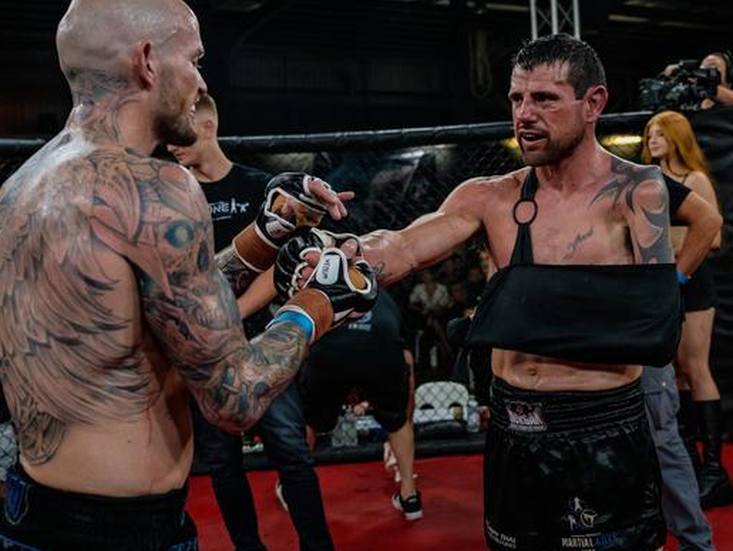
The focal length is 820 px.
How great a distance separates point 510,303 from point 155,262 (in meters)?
0.87

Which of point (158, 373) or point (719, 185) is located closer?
point (158, 373)

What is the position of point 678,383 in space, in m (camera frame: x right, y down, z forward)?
(1.38, 0.48, 3.66)

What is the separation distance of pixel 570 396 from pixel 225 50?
799 centimetres

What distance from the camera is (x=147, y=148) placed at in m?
1.28

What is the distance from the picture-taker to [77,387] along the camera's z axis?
118cm

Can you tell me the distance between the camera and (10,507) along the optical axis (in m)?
1.23

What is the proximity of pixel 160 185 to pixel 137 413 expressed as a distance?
341 mm

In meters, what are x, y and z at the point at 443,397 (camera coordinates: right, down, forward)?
(0.46, 0.74, 4.94)

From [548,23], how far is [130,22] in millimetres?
4755

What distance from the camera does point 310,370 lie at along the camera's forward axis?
3.28 meters

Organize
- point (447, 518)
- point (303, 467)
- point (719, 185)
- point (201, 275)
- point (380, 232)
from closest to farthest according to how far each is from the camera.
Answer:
1. point (201, 275)
2. point (380, 232)
3. point (303, 467)
4. point (447, 518)
5. point (719, 185)

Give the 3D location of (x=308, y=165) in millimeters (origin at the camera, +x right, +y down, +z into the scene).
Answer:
(-521, -975, 7308)

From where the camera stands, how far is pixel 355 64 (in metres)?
11.5

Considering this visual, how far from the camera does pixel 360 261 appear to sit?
160cm

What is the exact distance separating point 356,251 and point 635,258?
59 centimetres

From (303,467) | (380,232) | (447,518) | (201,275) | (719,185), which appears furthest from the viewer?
(719,185)

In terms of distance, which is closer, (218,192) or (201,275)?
(201,275)

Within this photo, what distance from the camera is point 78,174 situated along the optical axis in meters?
1.18

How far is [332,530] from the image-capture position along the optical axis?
327 cm

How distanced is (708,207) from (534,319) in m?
1.03

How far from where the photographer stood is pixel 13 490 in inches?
48.6

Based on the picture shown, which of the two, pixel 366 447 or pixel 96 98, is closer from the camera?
pixel 96 98
